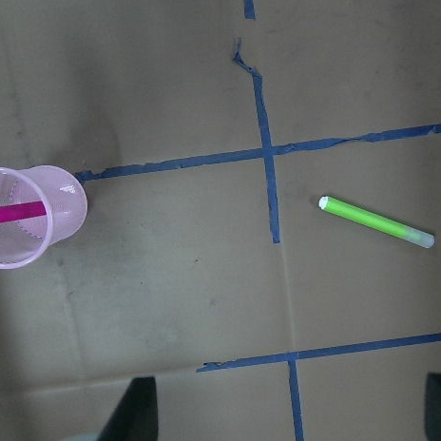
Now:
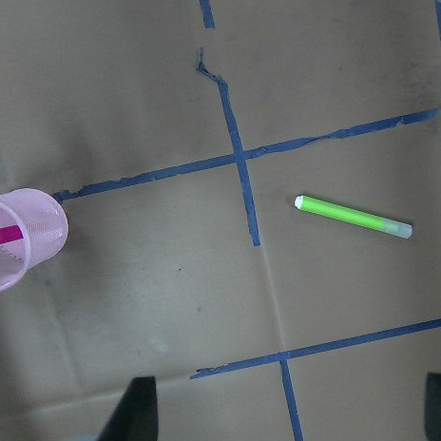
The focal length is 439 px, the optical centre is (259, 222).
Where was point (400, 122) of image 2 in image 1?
[432, 130]
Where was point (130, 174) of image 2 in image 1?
[155, 160]
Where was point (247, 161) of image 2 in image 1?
[275, 156]
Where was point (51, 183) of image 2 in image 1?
[74, 163]
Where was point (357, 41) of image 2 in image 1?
[397, 45]
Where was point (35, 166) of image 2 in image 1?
[59, 144]
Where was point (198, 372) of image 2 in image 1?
[205, 365]
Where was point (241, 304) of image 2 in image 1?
[255, 301]
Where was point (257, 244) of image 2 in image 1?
[276, 242]
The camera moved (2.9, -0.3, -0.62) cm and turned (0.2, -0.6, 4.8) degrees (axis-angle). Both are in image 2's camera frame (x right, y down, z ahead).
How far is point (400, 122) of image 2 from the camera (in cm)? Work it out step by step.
Match in image 1: (432, 130)
Lens distortion: small
With the camera's turn undone = (432, 130) rotated by (-0.2, 0.6, -4.8) degrees = (429, 117)
Parallax in x = 429 - 400 = 29 px
Pixels from centre = 429 - 259 = 170 px
Depth = (focal length * move right - pixels from centre * move ahead) / parallax = (439 * 2.9 - 170 * (-0.62)) / 29 = (1273.1 - (-105.4)) / 29 = 1378.5 / 29 = 47.5 cm
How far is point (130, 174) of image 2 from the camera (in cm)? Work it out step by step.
Match in image 1: (155, 160)
Lens distortion: small
With the camera's turn undone = (155, 160) rotated by (-0.2, 0.6, -4.8) degrees = (155, 170)
Parallax in x = 155 - 130 = 25 px
Pixels from centre = 155 - 259 = -104 px
Depth = (focal length * move right - pixels from centre * move ahead) / parallax = (439 * 2.9 - (-104) * (-0.62)) / 25 = (1273.1 - 64.48) / 25 = 1208.62 / 25 = 48.3 cm
